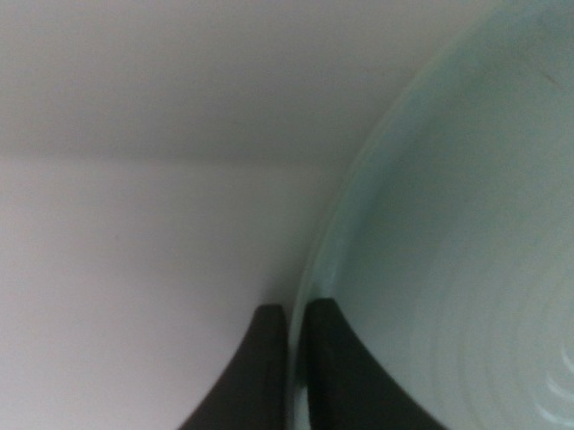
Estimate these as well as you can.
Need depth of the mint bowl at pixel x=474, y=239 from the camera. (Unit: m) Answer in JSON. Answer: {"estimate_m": 0.117}
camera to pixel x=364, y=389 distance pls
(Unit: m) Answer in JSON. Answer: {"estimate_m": 0.082}
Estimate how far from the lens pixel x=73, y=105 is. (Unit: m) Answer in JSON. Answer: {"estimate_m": 0.098}
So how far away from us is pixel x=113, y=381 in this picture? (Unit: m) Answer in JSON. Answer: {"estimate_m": 0.111}
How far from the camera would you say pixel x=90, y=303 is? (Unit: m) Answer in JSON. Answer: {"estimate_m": 0.107}
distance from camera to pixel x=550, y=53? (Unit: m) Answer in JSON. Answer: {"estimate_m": 0.112}
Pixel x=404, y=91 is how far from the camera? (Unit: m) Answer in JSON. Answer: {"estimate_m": 0.110}
